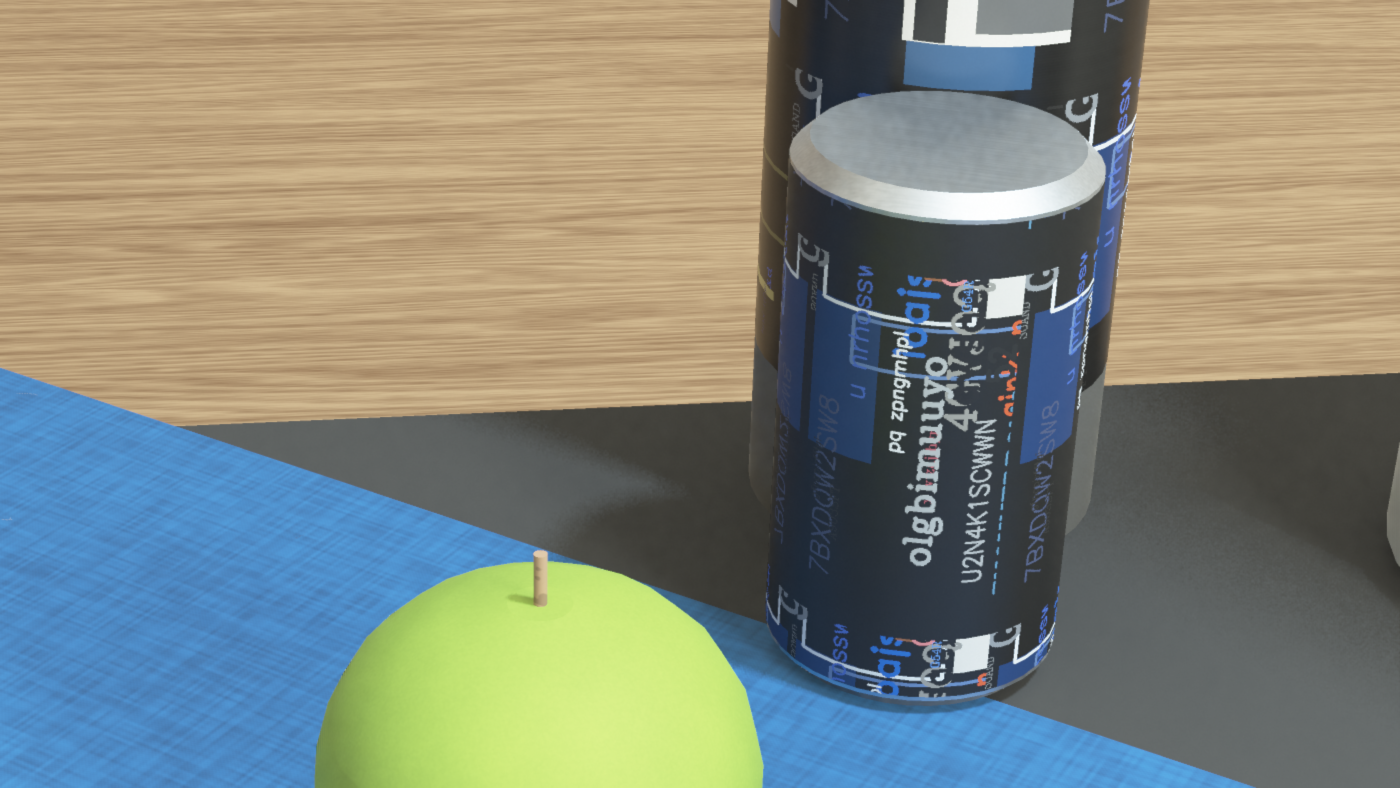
[INFO] depth of the can at (928, 391) (centimeters): 52.1
[INFO] camera-to-point at (740, 729) distance (centimeters): 45.5
[INFO] Euclidean the point at (839, 275)–the point at (495, 468) (centimeters): 16.3
[INFO] distance from camera to the point at (1000, 393) (centimeters): 52.3
